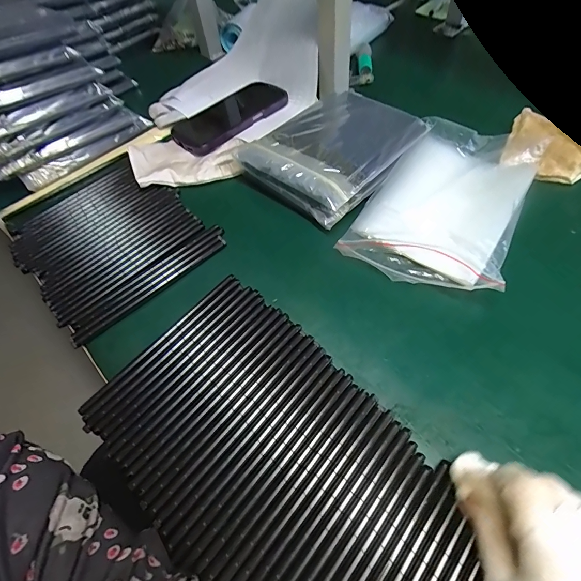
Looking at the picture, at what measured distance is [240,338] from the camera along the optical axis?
0.315 m

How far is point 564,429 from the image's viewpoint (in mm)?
258

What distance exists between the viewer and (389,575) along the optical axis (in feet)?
0.707

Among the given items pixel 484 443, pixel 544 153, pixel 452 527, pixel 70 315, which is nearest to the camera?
pixel 452 527

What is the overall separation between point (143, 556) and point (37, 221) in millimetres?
402

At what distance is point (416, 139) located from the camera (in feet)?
1.381

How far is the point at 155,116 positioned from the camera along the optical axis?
540 mm

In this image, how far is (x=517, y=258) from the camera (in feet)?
1.096

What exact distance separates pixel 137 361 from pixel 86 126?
0.363 m

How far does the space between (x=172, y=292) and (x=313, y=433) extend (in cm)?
20.4

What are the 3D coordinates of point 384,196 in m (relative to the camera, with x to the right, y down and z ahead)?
(0.102, -0.102, 0.386)

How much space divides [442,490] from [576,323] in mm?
188

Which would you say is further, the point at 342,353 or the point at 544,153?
the point at 544,153

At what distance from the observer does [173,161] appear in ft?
1.543

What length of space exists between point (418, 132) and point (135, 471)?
45.0 centimetres

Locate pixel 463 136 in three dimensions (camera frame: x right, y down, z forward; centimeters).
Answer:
(20.8, -18.5, 42.6)

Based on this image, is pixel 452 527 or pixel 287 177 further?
pixel 287 177

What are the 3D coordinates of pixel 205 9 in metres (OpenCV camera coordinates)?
(-0.153, -0.505, 0.637)

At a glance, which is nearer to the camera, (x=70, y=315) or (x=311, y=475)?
(x=311, y=475)

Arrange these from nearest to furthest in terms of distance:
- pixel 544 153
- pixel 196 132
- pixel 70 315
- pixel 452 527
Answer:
pixel 452 527 → pixel 70 315 → pixel 544 153 → pixel 196 132

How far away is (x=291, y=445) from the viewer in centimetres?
26.1

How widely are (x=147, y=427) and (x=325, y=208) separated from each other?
25.9 centimetres

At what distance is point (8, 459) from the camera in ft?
0.699
